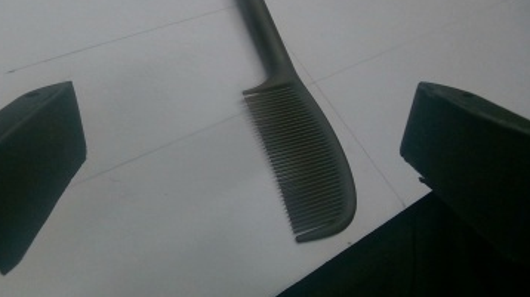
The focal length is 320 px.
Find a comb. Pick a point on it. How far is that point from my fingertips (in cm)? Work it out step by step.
Where the fingertips would meet: pixel (236, 108), depth ≈ 10.8 cm
Comb: pixel (301, 129), depth ≈ 22.6 cm
Ahead = object depth - fingertip depth = 22.6 - 10.8 = 11.8 cm
Right of the fingertips ≈ 5.1 cm
Down from the fingertips ≈ 0.9 cm
Distance = sqrt(ahead^2 + right^2 + down^2) = sqrt(11.8^2 + 5.1^2 + 0.9^2) = 12.9 cm
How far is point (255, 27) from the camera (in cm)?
25.7
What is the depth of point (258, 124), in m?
0.225
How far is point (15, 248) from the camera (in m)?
0.064
